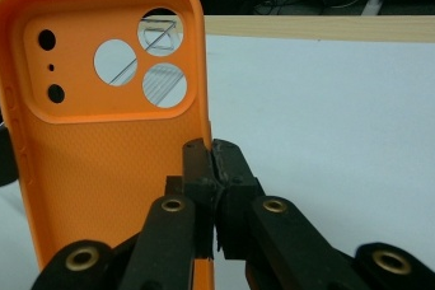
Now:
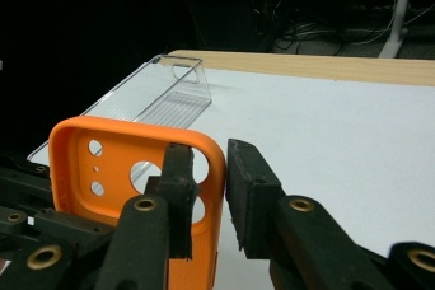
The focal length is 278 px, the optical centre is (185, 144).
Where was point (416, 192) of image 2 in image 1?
[404, 154]
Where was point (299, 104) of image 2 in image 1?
[282, 68]
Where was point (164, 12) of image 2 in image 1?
out of view
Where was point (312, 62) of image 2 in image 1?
[294, 23]
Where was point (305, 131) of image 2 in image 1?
[289, 96]
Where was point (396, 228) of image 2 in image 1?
[384, 192]
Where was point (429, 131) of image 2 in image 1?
[416, 90]
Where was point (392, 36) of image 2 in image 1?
out of view
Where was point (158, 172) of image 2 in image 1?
hidden
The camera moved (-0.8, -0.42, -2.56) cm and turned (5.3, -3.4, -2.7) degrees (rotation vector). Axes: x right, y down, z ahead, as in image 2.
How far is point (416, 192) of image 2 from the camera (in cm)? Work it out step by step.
Match in image 1: (404, 154)
Lens distortion: small
With the camera's turn undone = (404, 154) rotated by (-5.3, 3.4, 2.7) degrees = (433, 192)
Shift in x = 433 - 416 = 17 px
Pixels from centre = 433 - 185 = 248 px
Depth = (focal length * move right - pixels from centre * move ahead) / shift = (278 * (-0.8) - 248 * (-2.56)) / 17 = (-222.4 - (-634.88)) / 17 = 412.48 / 17 = 24.3 cm
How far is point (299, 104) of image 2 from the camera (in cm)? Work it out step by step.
Match in image 1: (282, 68)
Lens distortion: small
With the camera's turn undone = (282, 68) rotated by (-5.3, 3.4, 2.7) degrees = (302, 99)
Shift in y = 99 - 104 = -5 px, too small to triangulate
Depth by eye ~ 37.3 cm
